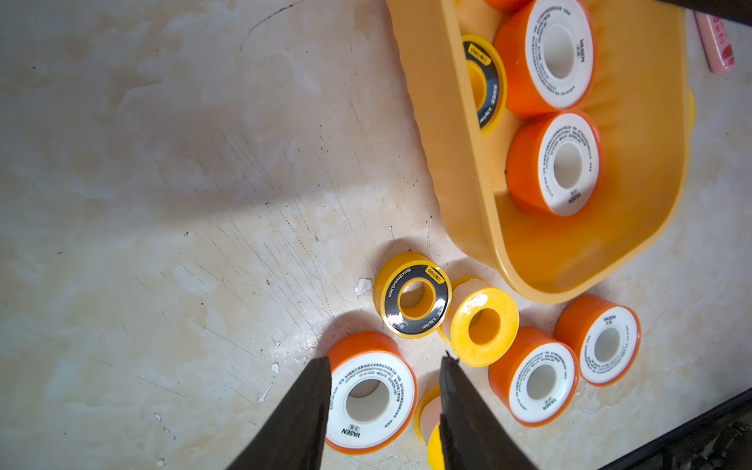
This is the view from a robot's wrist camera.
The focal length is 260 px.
<question>Along the approach axis only, how far from the fingertips to the white roll @ [368, 403], in millimeters? Roughly is fine.</question>
<answer>about 48mm</answer>
<question>Does the robot need to move its hand up or down, as its camera sees things, to point at the white roll @ [368, 403]?</question>
<answer>down</answer>
<question>Compute the lateral displacement of the white roll @ [368, 403] from the center of the fingertips. [millimeters] Roughly is fine.</question>
<answer>left: 7mm</answer>
